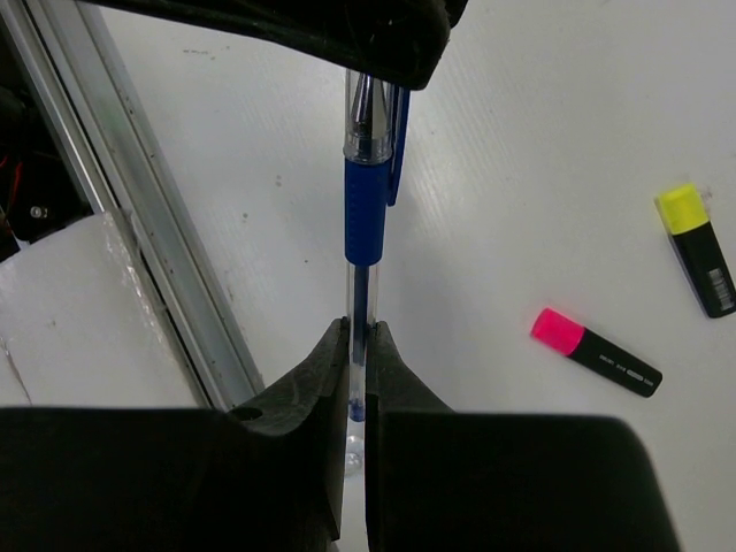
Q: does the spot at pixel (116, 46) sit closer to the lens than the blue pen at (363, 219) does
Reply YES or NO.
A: NO
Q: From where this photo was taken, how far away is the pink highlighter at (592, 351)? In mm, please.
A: Maybe 346 millimetres.
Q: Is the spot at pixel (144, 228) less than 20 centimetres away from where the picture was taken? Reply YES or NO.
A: NO
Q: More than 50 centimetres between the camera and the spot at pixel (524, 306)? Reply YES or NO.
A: NO
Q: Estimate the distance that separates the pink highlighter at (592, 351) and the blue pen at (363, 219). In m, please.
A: Estimated: 0.300 metres.
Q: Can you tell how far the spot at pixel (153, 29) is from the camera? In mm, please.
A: About 374 millimetres.
